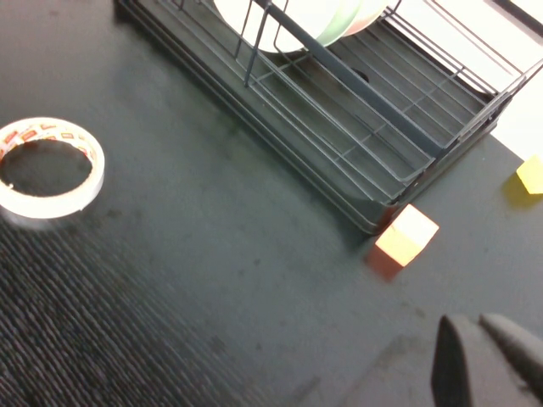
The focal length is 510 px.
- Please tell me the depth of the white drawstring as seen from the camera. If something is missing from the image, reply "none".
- none
